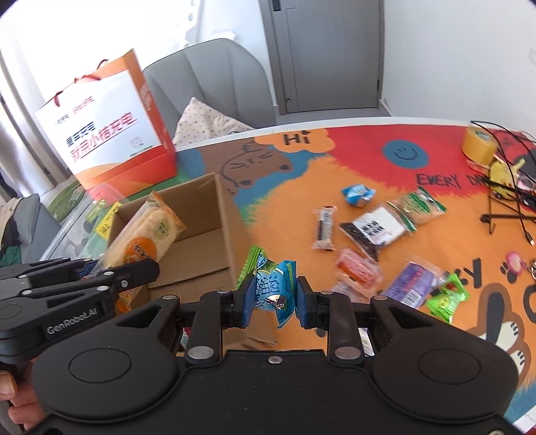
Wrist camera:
For moving the green packet located at x=444, y=304 to the small blue candy packet located at x=358, y=195, state the direction in the image: up or down. up
To put the cardboard box located at x=205, y=259 where the purple wafer pack is, should it go right or left in the photo? right
Consider the small blue candy packet located at x=358, y=195. Is the cardboard box located at x=205, y=259 to its right or its left in the image? left
In the image, does the purple wafer pack appear up or down from the small blue candy packet located at x=358, y=195? down
